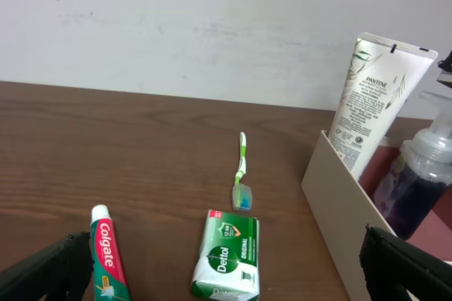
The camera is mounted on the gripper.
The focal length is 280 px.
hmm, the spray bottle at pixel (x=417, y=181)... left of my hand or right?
Easy: right.
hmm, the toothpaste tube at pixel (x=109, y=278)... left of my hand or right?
Easy: left.
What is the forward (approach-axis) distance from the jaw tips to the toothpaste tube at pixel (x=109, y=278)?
I'd say 9.0 cm.
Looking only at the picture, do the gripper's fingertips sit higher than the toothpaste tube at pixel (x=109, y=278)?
Yes.
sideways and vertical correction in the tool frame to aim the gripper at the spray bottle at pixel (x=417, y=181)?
Move the gripper 20.9 cm to the right and 9.5 cm down.
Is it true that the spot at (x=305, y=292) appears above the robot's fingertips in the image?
No.
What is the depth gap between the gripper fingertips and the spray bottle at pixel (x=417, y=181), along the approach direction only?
The spray bottle at pixel (x=417, y=181): 18.1 cm.
